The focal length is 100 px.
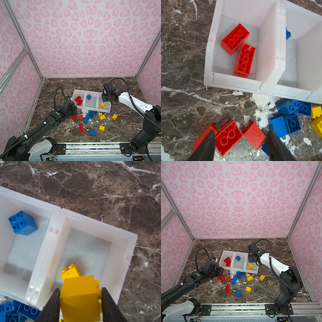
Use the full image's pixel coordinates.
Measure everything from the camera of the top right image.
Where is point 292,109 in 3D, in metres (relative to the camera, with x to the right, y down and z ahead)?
(0.105, 0.056, 0.209)

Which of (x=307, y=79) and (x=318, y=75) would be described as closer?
(x=318, y=75)

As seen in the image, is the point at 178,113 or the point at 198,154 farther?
the point at 178,113

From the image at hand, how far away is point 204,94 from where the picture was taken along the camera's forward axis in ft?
0.664

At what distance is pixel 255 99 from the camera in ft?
0.759

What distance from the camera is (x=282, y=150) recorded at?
0.068 meters

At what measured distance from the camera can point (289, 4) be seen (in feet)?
0.665

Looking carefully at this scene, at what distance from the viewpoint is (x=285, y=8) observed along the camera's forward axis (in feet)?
0.648

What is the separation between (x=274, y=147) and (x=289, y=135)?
20.0cm

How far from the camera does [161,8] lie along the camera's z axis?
209 millimetres

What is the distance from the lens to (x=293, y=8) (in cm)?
20.7

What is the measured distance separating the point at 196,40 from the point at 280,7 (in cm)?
18.6

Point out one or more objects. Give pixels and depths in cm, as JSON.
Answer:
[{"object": "red lego", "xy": [228, 136], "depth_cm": 18.3}]

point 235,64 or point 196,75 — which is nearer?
point 196,75

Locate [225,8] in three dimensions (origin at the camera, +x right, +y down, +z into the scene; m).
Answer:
(-0.037, -0.154, 0.224)

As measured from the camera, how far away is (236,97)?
0.720 feet

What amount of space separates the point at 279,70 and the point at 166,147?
22.9 centimetres

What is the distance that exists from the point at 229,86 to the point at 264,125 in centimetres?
12.0
